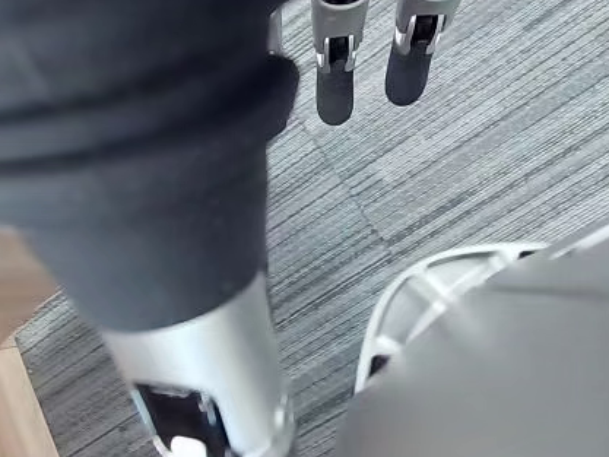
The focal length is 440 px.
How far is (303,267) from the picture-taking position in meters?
0.613

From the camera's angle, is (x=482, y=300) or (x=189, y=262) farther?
(x=482, y=300)

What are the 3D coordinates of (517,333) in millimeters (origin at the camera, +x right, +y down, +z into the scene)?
(59, 29, 131)

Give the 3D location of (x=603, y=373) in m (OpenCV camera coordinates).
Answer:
(0.095, 0.046, 0.155)

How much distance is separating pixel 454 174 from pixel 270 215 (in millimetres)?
247

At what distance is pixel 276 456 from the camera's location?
77 mm

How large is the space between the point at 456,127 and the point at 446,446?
0.532m

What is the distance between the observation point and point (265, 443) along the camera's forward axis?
0.239 ft

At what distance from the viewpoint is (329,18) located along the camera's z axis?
0.155 m

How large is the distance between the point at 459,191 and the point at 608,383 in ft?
1.496

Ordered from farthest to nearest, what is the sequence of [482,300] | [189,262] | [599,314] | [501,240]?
[501,240] > [482,300] > [599,314] > [189,262]

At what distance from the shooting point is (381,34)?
62.5 cm

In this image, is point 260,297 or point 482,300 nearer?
point 260,297

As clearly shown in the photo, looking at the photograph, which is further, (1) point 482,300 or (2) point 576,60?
(2) point 576,60

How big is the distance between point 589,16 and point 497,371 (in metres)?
0.622

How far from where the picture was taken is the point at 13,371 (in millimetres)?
661

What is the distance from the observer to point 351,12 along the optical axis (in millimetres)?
155

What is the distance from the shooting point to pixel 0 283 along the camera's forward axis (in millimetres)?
534

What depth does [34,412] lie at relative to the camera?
658 mm

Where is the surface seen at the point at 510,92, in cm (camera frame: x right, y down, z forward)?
(25.7, -17.2, 58.8)

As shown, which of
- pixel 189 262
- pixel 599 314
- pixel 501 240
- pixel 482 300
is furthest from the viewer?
pixel 501 240

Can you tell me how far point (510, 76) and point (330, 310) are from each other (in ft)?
1.234

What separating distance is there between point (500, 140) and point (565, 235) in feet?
0.446
